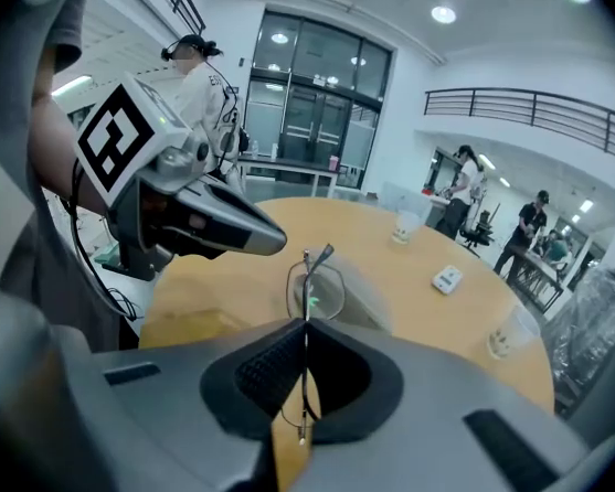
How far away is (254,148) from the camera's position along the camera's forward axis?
68.38 inches

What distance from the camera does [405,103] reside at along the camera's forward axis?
3.152 meters

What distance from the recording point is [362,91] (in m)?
3.229

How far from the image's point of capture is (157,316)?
176 mm

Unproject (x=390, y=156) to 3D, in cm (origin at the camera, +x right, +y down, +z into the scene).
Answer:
(227.4, -244.1, 393.8)

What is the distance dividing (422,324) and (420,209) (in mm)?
2151

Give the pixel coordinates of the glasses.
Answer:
[311,289]

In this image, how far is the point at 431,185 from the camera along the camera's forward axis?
4.623 meters

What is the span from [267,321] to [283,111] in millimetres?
4680

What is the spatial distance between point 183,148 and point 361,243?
0.428 m

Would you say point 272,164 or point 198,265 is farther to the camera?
point 272,164

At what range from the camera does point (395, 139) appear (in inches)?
145.39

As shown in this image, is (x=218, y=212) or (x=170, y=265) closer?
(x=218, y=212)

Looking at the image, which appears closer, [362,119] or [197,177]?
[197,177]

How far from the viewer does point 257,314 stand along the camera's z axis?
0.727ft

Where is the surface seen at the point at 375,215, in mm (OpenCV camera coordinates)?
(284, -124, 655)

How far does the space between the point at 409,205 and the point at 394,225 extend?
187.0 cm

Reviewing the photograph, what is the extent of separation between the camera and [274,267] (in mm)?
310
